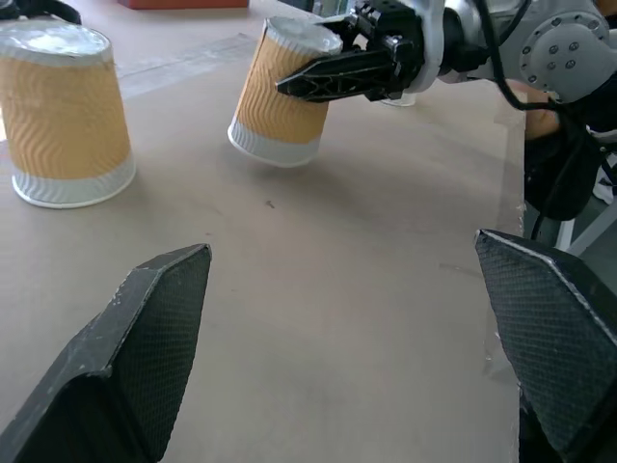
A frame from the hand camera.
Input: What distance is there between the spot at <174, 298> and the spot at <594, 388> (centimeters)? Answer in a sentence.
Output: A string stretched from the spot at <174, 298> to the spot at <594, 388> would measure 7.6 cm.
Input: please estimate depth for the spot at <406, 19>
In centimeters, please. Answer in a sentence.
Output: The spot at <406, 19> is at a depth of 24.4 cm.
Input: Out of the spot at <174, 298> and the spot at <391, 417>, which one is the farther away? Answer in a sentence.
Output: As for the spot at <174, 298> and the spot at <391, 417>, the farther away is the spot at <391, 417>.
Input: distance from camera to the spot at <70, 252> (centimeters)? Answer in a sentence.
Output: The spot at <70, 252> appears at a camera distance of 19.5 cm.
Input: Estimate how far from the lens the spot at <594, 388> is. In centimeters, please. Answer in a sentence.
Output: As far as I can tell, the spot at <594, 388> is 6.1 cm from the camera.
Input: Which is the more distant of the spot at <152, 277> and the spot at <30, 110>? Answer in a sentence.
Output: Of the pair the spot at <152, 277> and the spot at <30, 110>, the one farther out is the spot at <30, 110>.
